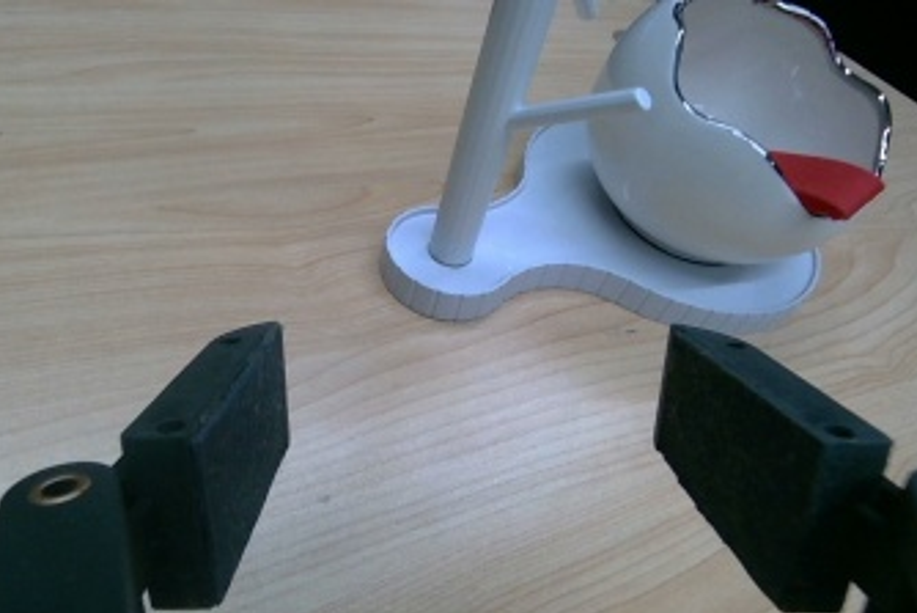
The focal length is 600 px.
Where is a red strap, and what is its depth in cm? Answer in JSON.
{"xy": [836, 185], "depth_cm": 22.2}
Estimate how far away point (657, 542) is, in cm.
21.0
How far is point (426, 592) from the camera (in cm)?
18.4
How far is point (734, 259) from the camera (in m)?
0.267
